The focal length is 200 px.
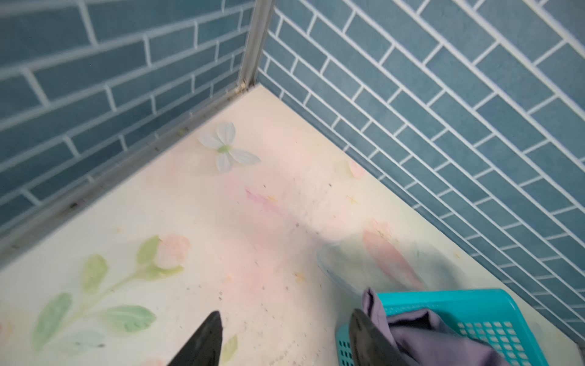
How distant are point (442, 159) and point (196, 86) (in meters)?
0.544

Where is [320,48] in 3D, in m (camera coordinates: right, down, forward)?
(0.073, -0.291, 0.424)

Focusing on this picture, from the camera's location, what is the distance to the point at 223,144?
0.386 meters

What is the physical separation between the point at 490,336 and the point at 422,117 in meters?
0.393

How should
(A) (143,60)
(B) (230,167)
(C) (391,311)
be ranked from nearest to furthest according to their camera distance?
(A) (143,60) < (C) (391,311) < (B) (230,167)

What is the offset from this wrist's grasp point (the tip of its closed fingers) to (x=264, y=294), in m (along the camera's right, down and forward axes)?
(-0.028, 0.080, 0.206)

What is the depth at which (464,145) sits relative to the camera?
1.381 ft

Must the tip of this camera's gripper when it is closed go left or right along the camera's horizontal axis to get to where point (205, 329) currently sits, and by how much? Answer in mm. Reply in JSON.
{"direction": "left", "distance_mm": 30}

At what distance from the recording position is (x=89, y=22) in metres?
0.200

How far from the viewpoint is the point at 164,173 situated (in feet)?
1.039

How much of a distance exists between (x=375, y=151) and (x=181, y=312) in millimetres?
502

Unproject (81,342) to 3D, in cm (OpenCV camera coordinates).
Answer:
(-20.8, 13.6, 20.8)

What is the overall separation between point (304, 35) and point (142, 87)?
0.321m

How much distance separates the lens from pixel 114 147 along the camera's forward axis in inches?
12.50

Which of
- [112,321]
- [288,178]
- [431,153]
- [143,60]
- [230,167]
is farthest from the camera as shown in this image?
[431,153]

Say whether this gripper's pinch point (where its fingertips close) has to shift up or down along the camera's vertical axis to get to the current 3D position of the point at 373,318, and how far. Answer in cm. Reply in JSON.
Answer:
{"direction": "down", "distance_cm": 8.3}

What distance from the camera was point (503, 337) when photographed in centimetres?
34.2

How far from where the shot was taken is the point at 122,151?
335 mm

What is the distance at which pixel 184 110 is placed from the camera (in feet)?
1.351

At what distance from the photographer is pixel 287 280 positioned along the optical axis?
32.3cm

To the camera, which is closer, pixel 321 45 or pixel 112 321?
pixel 112 321

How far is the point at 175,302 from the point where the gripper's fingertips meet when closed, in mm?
220

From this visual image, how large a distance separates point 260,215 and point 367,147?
334 millimetres

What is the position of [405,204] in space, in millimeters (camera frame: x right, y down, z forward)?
(325, 13, 549)

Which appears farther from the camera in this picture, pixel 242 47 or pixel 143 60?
pixel 242 47

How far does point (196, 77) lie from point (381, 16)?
1.128ft
